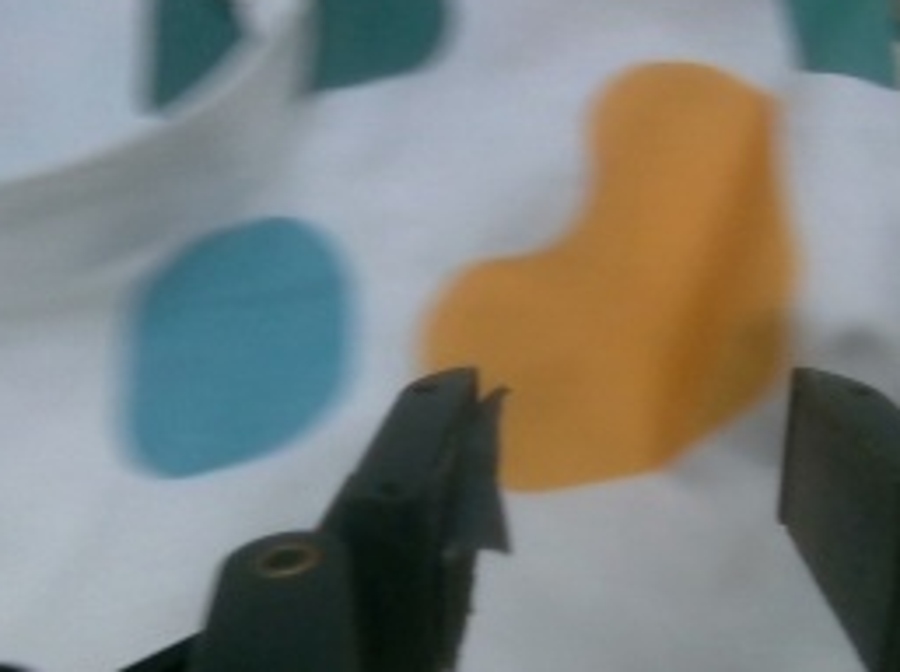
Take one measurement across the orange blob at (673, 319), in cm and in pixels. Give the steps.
True span: about 6.8 cm
Endpoints: (564, 232), (766, 394)
Apparent span = sqrt((766 - 564)^2 + (394 - 232)^2) = 259 px
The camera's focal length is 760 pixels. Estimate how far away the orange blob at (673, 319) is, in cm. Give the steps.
Depth = focal length * true span / apparent span = 760 * 6.8 / 259 = 20.0 cm
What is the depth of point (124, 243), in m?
0.20
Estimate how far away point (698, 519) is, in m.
0.18
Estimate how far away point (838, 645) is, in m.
0.17
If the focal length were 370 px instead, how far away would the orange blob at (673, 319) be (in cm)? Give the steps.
Depth = focal length * true span / apparent span = 370 * 6.8 / 259 = 9.7 cm
